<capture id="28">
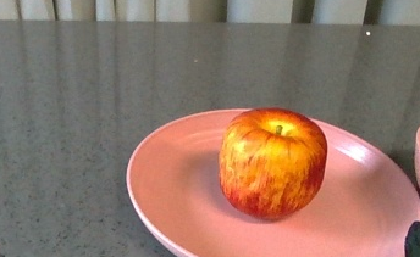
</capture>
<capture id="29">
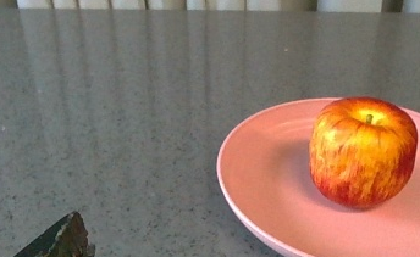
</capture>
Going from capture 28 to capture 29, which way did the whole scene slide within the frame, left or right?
Right
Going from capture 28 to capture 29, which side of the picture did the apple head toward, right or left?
Right
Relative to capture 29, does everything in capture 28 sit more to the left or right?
Left
